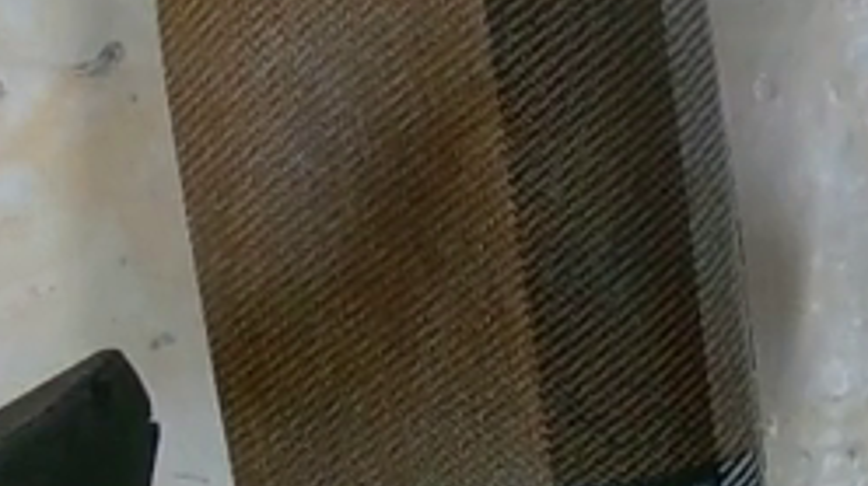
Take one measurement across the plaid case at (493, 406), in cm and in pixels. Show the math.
Real span ≈ 5.9 cm
Opposite edges: (230, 443), (753, 370)
Apparent span = sqrt((753 - 230)^2 + (443 - 370)^2) = 528 px
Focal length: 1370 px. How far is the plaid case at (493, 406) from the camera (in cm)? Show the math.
Depth = focal length * real span / apparent span = 1370 * 5.9 / 528 = 15.3 cm
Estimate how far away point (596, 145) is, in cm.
13.9
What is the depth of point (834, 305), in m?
0.183
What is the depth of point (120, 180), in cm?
17.7
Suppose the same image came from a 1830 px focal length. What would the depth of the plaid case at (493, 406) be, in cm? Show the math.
Depth = focal length * real span / apparent span = 1830 * 5.9 / 528 = 20.4 cm
